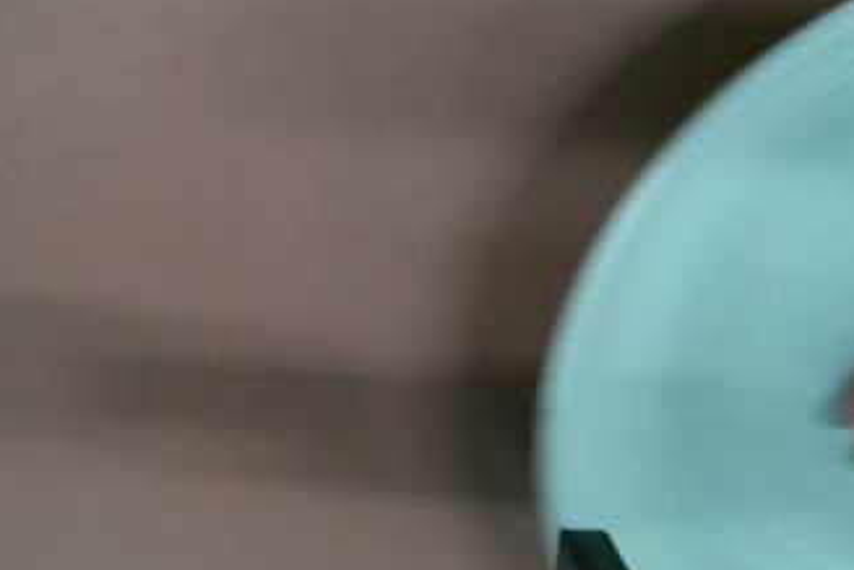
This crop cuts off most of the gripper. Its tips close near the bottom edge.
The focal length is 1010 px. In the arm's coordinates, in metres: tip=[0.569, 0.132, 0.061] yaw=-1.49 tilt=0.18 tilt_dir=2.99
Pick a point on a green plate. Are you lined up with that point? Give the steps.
Green plate: at (795, 232)
Where the gripper would land: (295, 364)
Gap right in the picture ≈ 0.104 m
Gap up in the picture ≈ 0.034 m
Picture right, in the arm's axes = (cos(yaw), sin(yaw)) = (cos(-1.49), sin(-1.49)) = (0.081, -0.997)
Picture up, in the arm's axes = (-sin(yaw), cos(yaw)) = (0.997, 0.081)
Move = gap right · picture right + gap up · picture up = 0.104 · (0.081, -0.997) + 0.034 · (0.997, 0.081) = (0.042, -0.101) m
New position = tip + move = (0.569, 0.132) + (0.042, -0.101) = (0.611, 0.031) m
Length of the move = √(0.042² + (-0.101)²) = 0.109 m
Lined up (within 0.02 m)? 0.109 ≥ 0.02, so no
